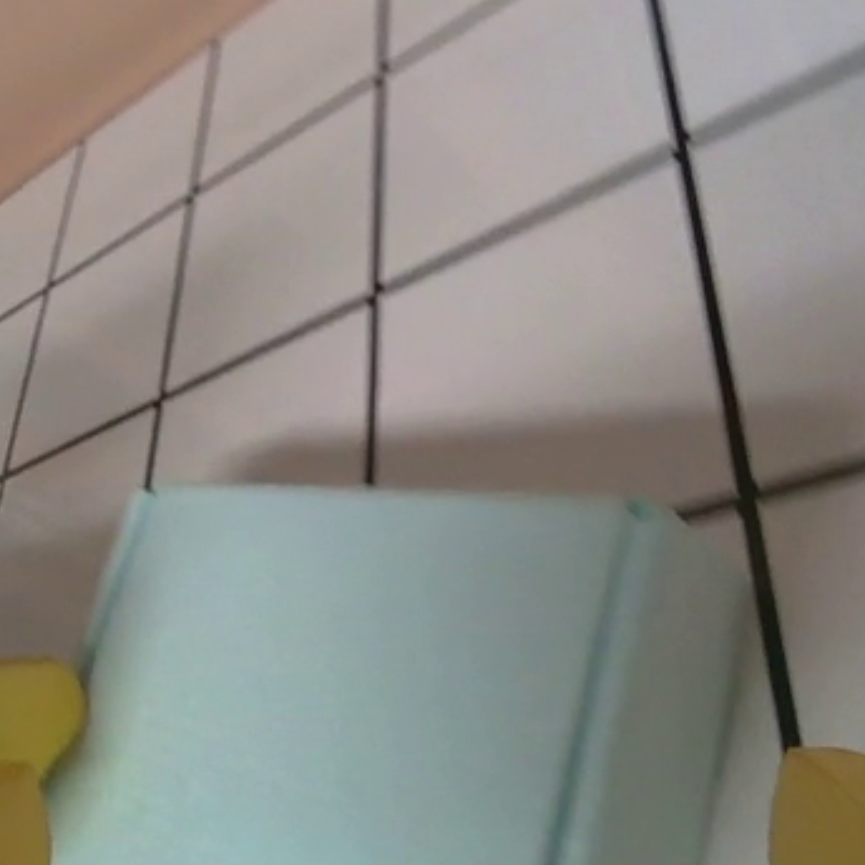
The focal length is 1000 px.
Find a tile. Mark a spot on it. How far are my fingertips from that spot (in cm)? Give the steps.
Where the fingertips would meet: pixel (406, 809), depth ≈ 9.3 cm
Tile: pixel (544, 94), depth ≈ 29.4 cm
Ahead = object depth - fingertip depth = 29.4 - 9.3 = 20.1 cm
Right of the fingertips ≈ 4.5 cm
Down from the fingertips ≈ -13.8 cm
Distance = √(ahead² + right² + down²) = √(20.1² + 4.5² + (-13.8)²) = 24.8 cm
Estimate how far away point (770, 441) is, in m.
0.203
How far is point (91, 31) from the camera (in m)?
0.497
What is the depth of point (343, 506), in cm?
21.4
